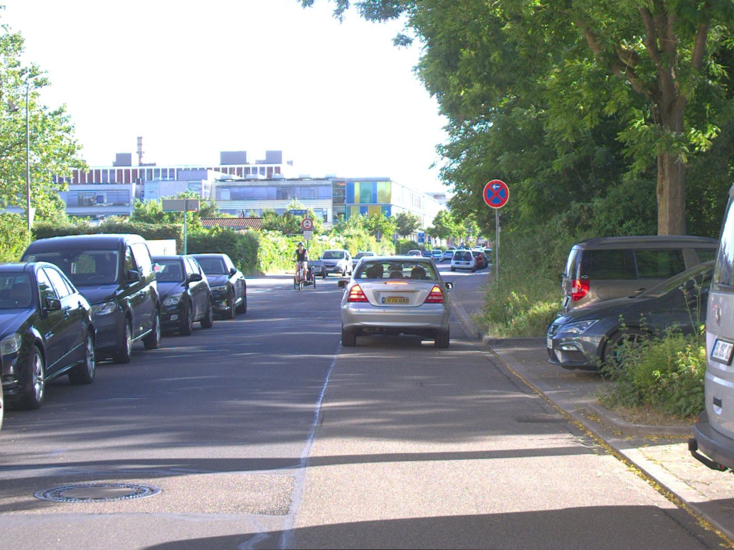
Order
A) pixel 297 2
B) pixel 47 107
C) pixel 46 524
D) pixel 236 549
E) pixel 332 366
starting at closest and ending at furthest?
pixel 236 549
pixel 46 524
pixel 332 366
pixel 297 2
pixel 47 107

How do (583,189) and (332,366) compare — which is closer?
(332,366)

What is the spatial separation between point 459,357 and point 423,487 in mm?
12480

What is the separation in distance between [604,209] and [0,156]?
37548 millimetres

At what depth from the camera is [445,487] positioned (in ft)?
33.6

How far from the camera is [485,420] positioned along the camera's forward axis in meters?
14.4

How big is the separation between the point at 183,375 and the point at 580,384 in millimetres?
4796

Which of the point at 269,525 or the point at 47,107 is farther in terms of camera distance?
the point at 47,107

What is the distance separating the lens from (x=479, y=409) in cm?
1542

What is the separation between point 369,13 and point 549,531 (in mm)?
25499

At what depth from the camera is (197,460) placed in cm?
1131

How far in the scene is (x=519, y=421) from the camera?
47.3 ft

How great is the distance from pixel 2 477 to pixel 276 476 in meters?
1.89

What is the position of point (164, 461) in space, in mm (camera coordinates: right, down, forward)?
(-1456, 1333, 11285)

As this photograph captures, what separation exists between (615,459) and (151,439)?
369cm

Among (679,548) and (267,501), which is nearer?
(679,548)

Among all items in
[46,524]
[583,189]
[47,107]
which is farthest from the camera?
[47,107]

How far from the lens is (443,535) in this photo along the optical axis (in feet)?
28.1

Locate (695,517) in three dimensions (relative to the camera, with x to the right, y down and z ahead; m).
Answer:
(1.98, 1.45, 9.48)

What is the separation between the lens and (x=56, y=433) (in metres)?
13.3

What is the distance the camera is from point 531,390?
17.8 metres

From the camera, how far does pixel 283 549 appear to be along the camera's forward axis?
8.02 metres

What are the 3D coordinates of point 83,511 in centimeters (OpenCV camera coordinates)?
(-166, 138, 920)
